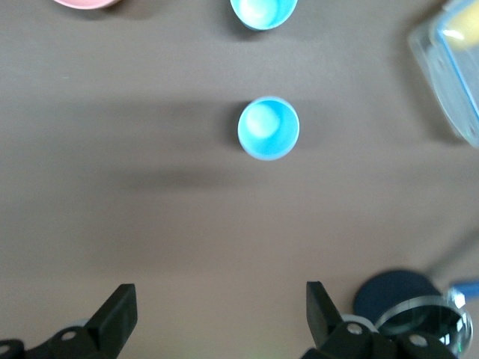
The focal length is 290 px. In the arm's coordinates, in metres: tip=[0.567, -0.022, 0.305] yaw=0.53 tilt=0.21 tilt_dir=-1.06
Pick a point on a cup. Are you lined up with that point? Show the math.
Cup: pixel (268, 125)
Going straight down, the gripper lands at: (232, 155)
Error right in the image ≈ 0.055 m
Error up in the image ≈ 0.048 m
Image right, in the arm's axes = (cos(yaw), sin(yaw)) = (cos(0.53), sin(0.53)) = (0.863, 0.506)
Image up, in the arm's axes = (-sin(yaw), cos(yaw)) = (-0.506, 0.863)
Move = error right · image right + error up · image up = 0.055 · (0.863, 0.506) + 0.048 · (-0.506, 0.863) = (0.023, 0.069) m
New position = tip + move = (0.567, -0.022) + (0.023, 0.069) = (0.590, 0.047) m
Length of the move = √(0.023² + 0.069²) = 0.073 m
Lined up (within 0.02 m)? 0.073 ≥ 0.02, so no
